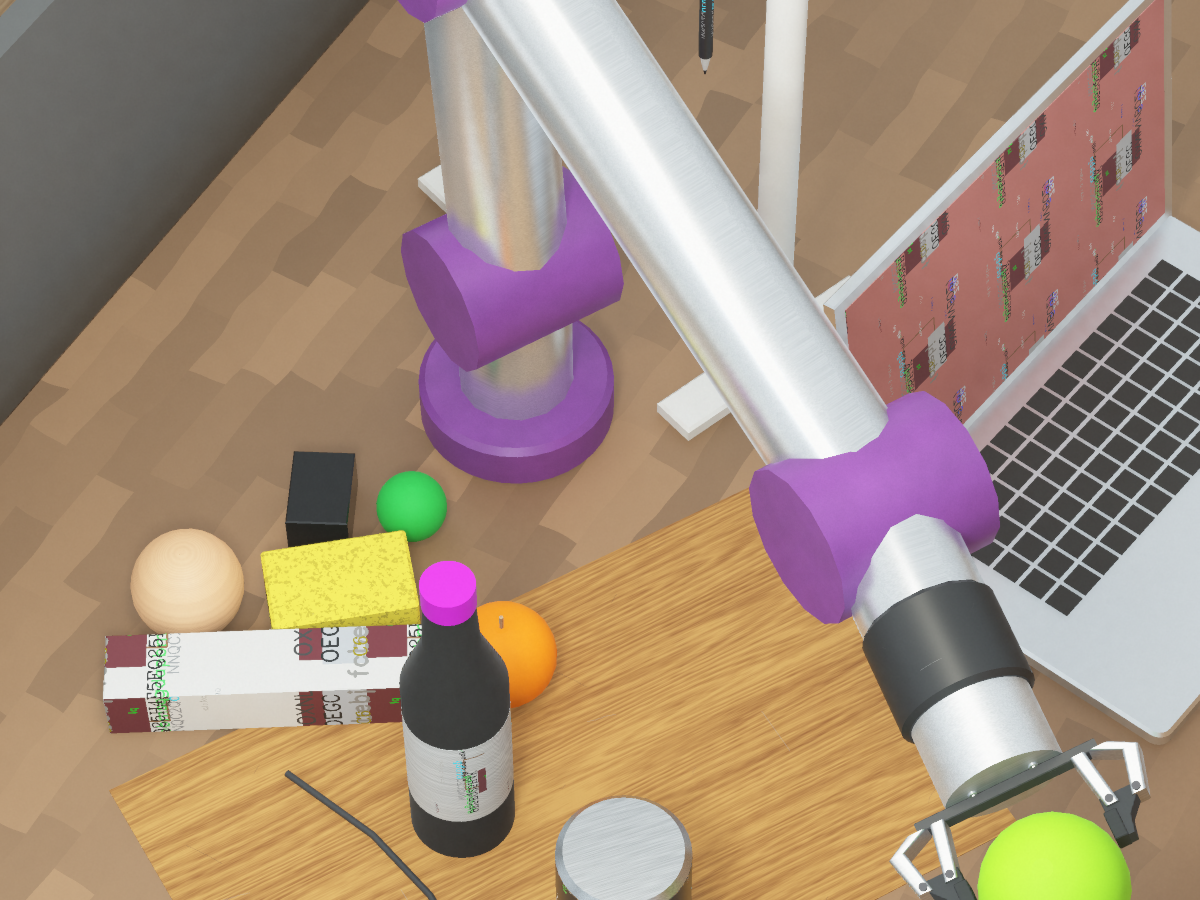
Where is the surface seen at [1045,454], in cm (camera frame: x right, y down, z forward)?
(27.3, 0.3, 227.7)

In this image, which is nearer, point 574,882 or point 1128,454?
point 574,882

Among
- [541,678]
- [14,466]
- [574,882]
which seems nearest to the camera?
[574,882]

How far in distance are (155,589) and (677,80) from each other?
1.801 ft

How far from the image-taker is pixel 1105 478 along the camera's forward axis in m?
2.27

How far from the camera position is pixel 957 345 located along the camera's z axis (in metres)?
2.23

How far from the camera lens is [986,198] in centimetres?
217.7

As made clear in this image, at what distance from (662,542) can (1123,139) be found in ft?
1.24

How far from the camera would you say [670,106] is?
197.1 centimetres

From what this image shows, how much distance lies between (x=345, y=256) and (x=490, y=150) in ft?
1.07

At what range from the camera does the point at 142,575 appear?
85.66 inches

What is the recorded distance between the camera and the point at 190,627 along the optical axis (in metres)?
2.17

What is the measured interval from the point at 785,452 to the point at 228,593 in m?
0.39

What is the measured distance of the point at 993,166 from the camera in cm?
216.6

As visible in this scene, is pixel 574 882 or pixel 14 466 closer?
pixel 574 882

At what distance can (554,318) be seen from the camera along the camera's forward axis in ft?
7.17

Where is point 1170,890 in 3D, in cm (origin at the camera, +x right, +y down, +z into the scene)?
(32.3, 25.0, 210.9)
